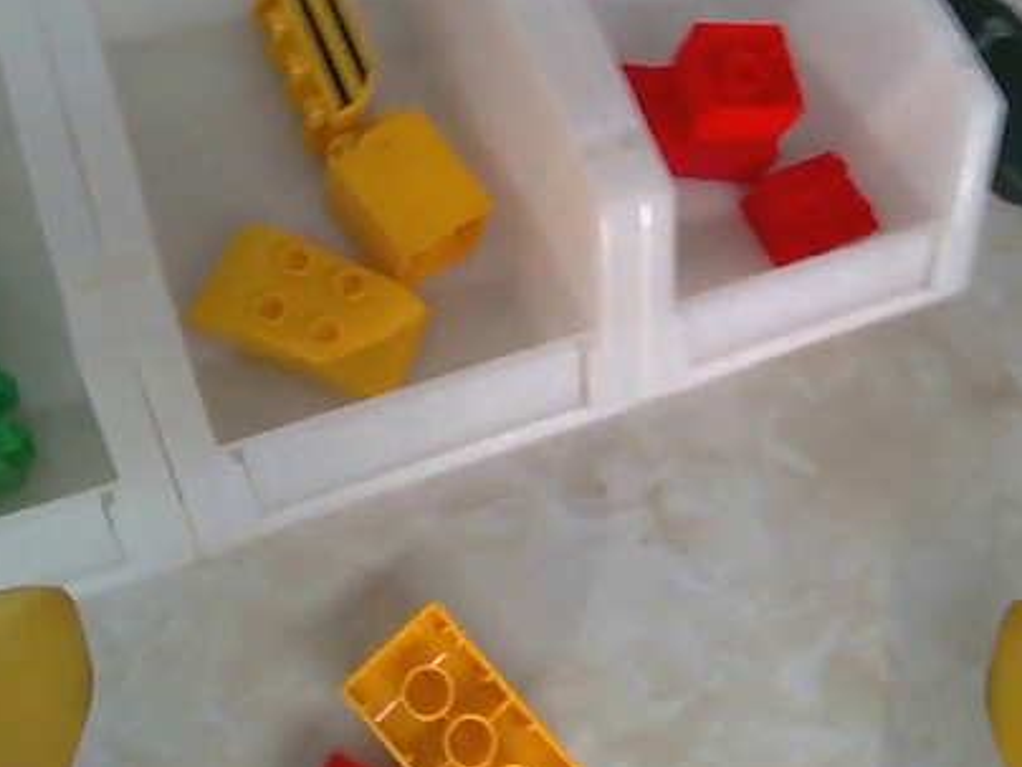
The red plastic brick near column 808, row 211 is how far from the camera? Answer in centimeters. approximately 32.4 cm
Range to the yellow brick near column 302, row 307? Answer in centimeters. approximately 27.7 cm
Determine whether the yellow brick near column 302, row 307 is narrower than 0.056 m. yep
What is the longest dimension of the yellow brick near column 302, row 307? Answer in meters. approximately 0.061 m
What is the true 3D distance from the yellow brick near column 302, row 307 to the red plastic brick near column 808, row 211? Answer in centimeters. approximately 16.3 cm
